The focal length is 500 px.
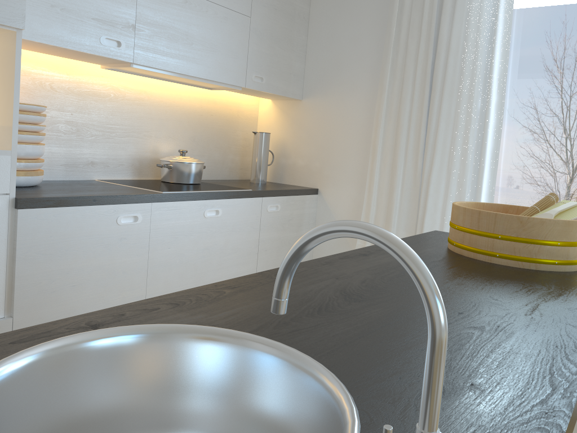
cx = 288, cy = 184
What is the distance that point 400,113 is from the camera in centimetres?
297

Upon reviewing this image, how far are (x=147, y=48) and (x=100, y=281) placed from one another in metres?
1.12

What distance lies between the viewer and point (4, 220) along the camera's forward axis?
1.80 metres

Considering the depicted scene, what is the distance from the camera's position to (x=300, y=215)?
3276 millimetres

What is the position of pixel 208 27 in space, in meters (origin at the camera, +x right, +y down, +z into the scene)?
(-0.43, -0.86, 2.72)

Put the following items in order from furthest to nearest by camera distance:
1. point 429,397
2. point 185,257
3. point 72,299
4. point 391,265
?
point 185,257
point 72,299
point 391,265
point 429,397

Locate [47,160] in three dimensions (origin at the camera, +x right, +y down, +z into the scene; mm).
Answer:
(-1201, -120, 2480)

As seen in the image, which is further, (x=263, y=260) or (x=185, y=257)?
(x=263, y=260)

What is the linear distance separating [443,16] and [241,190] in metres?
1.50

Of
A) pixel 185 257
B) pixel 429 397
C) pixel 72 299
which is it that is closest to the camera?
pixel 429 397

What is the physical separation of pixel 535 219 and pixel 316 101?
89.2 inches

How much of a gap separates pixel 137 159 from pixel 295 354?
2.46 meters

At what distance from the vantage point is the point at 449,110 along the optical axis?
9.15ft

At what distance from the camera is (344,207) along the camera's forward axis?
3300 mm

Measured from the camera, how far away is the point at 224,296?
2.83ft

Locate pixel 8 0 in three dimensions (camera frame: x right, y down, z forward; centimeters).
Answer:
(-96, -63, 171)

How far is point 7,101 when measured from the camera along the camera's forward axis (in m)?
1.81

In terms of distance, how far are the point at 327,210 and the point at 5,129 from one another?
2.06 metres

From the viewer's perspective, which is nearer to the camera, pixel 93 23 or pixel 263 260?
pixel 93 23

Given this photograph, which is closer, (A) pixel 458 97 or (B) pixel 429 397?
(B) pixel 429 397

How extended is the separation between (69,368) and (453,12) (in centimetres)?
276

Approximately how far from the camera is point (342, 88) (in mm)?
3299

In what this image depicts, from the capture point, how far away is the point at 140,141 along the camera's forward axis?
291cm
